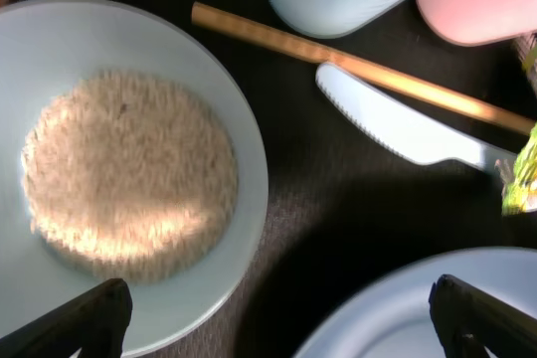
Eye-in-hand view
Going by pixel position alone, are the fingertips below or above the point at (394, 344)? The fingertips appear above the point at (394, 344) in the photo.
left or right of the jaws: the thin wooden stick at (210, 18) I'd say left.
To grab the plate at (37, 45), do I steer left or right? Going by the photo, left.
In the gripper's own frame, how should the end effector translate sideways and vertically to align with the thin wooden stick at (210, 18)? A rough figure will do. The gripper should go 3 centimeters left and 7 centimeters up.
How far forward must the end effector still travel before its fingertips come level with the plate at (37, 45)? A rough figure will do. 5 centimeters or so.
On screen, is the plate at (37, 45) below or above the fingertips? In the photo, the plate at (37, 45) is above the fingertips.
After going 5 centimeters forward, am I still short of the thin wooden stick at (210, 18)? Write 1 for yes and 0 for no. 1
